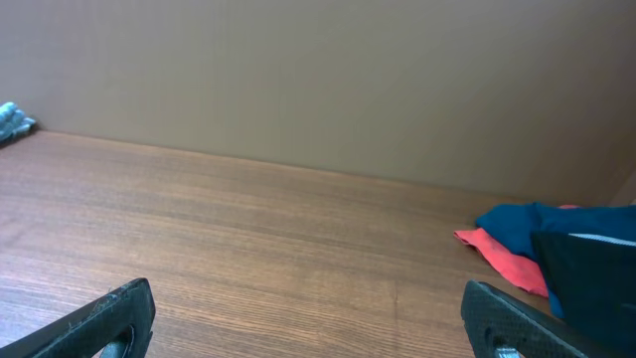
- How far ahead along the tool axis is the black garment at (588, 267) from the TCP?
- 8.1 inches
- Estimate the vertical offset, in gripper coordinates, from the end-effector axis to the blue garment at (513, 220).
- down by 6.6 inches
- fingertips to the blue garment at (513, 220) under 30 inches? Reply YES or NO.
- YES
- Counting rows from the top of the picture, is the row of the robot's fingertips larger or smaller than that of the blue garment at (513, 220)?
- larger
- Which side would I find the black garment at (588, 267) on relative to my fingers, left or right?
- right
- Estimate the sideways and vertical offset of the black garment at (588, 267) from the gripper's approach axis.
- right by 11.6 inches, down by 6.3 inches
